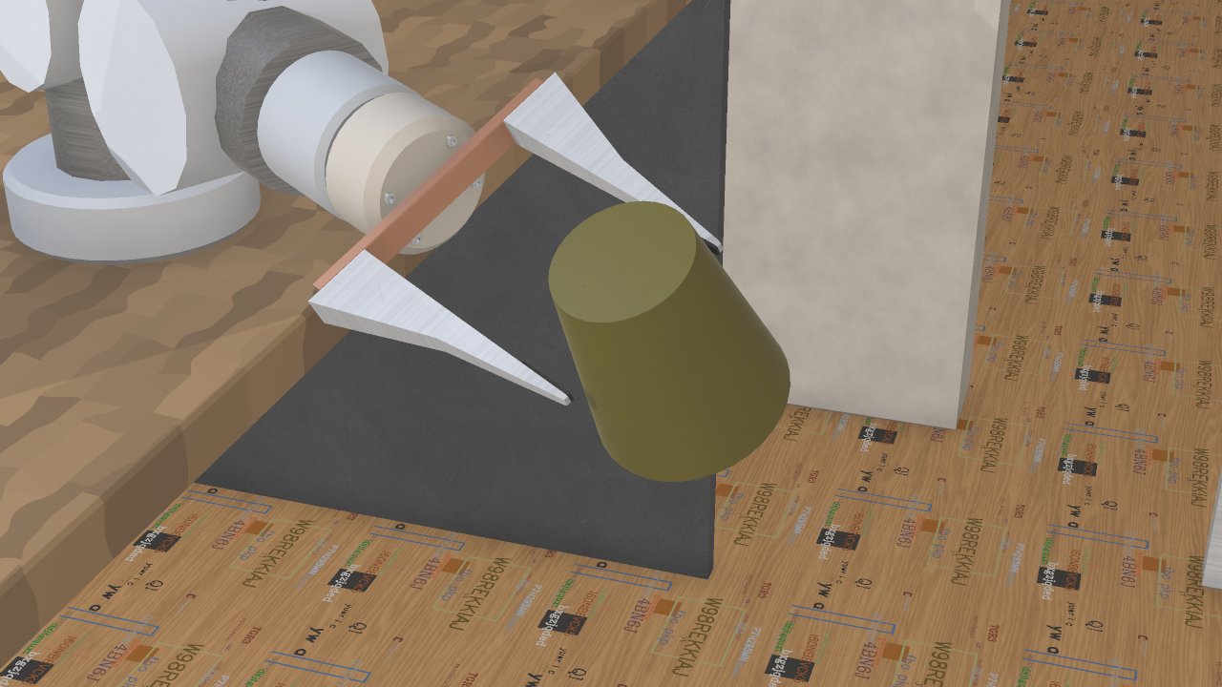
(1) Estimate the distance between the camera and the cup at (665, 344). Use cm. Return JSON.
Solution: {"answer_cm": 54.9}
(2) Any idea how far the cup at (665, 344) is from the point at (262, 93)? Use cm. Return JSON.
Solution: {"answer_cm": 24.7}
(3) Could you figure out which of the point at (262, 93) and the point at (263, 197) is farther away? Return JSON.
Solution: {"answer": "point at (263, 197)"}
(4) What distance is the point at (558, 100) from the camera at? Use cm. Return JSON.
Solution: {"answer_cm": 66.8}
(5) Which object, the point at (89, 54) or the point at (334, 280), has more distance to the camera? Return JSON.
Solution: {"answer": "point at (89, 54)"}
